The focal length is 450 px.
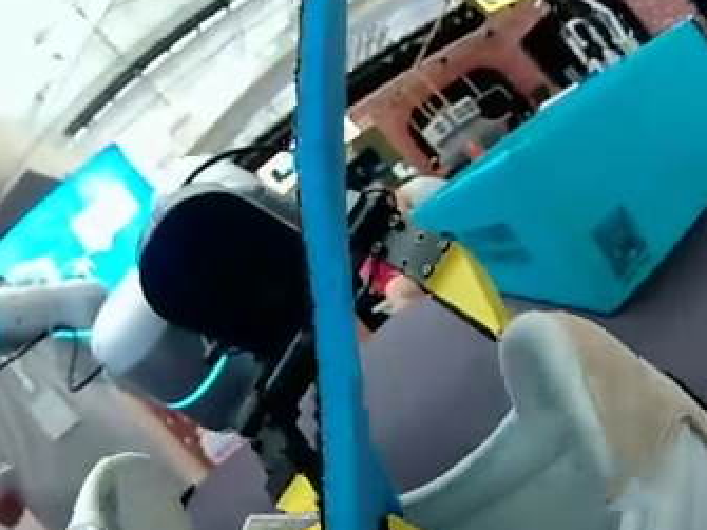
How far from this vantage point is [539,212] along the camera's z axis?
304mm

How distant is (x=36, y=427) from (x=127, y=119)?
6.01 metres

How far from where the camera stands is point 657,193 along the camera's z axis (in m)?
0.29

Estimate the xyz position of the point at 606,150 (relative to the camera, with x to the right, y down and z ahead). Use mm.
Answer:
(184, -93, 286)

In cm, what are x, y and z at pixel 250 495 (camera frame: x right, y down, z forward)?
(-14.3, 30.4, 52.9)

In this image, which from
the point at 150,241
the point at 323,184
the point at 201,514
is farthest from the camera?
the point at 201,514

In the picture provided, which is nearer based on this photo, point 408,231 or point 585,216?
point 408,231

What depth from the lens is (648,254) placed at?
0.948 feet

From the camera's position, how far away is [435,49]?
623.9 cm

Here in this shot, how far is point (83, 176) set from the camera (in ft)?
4.62

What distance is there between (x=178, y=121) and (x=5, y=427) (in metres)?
6.10

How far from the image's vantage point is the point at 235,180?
296 millimetres

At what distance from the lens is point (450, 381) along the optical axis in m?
0.41

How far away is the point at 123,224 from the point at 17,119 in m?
4.92

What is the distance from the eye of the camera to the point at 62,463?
67.4 centimetres

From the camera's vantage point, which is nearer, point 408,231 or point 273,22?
point 408,231

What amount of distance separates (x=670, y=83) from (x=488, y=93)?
6808mm

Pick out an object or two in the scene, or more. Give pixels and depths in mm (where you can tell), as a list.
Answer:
- shoe (610,512)
- insole (326,214): 72 mm
